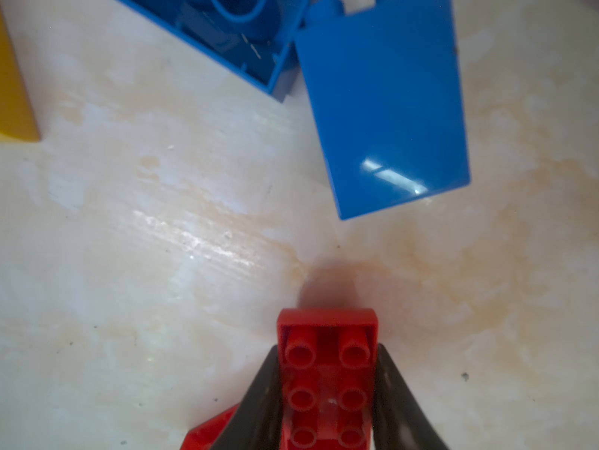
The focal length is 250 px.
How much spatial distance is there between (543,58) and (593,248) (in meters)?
0.070

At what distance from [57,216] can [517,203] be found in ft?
0.552

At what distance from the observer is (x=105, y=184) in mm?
97

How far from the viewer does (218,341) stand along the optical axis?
113mm

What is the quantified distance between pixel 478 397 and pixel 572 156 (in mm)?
103

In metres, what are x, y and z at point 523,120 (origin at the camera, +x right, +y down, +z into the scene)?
(0.075, -0.033, 0.075)

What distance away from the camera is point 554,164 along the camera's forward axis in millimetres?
78

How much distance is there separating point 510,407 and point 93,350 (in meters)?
0.189

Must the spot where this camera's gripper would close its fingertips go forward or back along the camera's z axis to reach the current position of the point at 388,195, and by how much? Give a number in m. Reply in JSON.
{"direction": "back", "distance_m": 0.038}

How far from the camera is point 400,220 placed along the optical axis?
0.090 m

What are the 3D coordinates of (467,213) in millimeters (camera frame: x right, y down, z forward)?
(62, -4, 86)

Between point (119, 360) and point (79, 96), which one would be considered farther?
point (119, 360)

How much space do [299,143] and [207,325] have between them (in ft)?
0.261

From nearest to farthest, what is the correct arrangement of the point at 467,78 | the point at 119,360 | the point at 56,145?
the point at 467,78 → the point at 56,145 → the point at 119,360

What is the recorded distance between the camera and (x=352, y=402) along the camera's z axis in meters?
0.083

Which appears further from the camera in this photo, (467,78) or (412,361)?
(412,361)

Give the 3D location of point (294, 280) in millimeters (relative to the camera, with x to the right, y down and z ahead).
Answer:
(-1, 20, 101)

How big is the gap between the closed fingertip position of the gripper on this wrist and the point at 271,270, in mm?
37

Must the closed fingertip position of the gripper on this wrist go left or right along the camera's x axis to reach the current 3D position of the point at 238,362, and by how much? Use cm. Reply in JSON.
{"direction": "left", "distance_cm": 3.5}

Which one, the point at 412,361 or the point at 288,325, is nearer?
the point at 288,325

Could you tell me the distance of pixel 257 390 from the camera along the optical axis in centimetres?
7.3

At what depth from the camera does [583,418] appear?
109 mm

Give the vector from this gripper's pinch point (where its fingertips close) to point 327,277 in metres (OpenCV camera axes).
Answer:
(0.002, -0.028, 0.004)

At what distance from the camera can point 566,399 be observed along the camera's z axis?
0.351 ft

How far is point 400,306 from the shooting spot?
0.329 feet

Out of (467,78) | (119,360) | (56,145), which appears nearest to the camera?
(467,78)

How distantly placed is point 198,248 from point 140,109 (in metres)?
0.048
